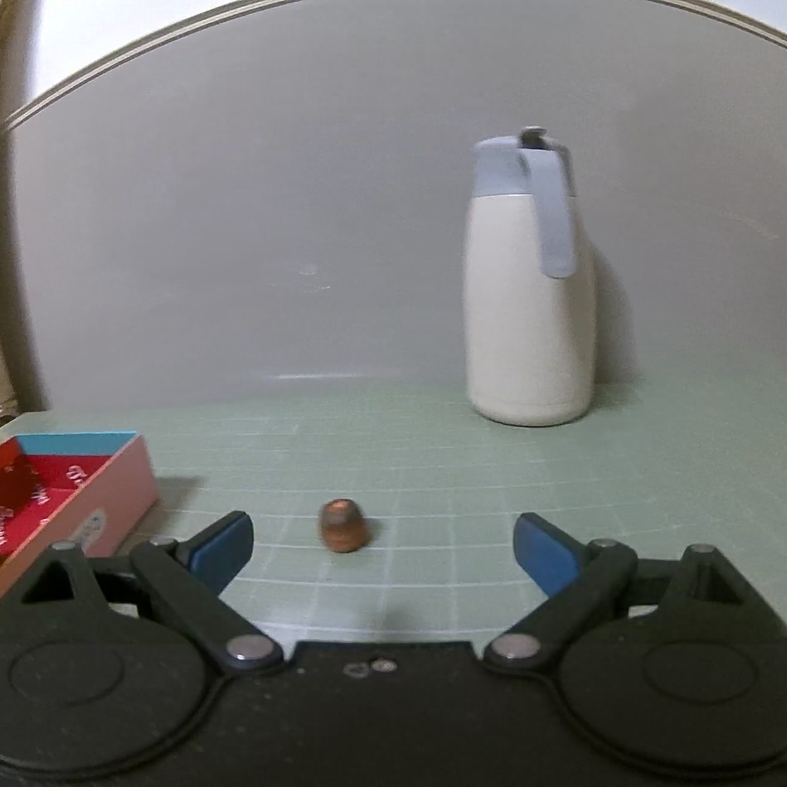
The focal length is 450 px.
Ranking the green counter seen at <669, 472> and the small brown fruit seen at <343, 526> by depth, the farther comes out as the green counter.
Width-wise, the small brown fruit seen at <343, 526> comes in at 3.0 centimetres.
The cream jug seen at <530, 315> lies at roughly 36.9 centimetres from the camera.
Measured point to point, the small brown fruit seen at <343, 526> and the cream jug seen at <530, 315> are 23.8 centimetres apart.
